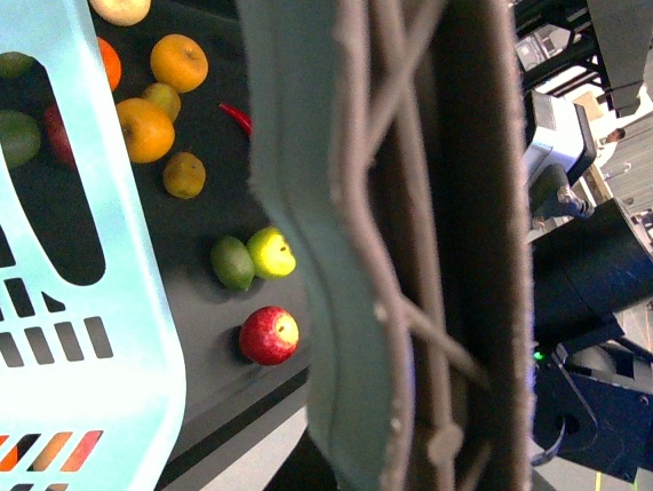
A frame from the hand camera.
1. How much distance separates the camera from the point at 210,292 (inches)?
The point at 210,292 sits about 24.4 in away.
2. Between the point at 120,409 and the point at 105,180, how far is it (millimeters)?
Looks like 109 mm.
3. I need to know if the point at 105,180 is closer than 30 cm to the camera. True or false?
True
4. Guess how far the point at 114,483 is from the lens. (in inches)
That's 7.4 in.
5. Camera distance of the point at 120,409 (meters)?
I'd estimate 0.218 m.
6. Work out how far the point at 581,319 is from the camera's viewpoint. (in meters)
Roughly 0.220 m from the viewpoint.
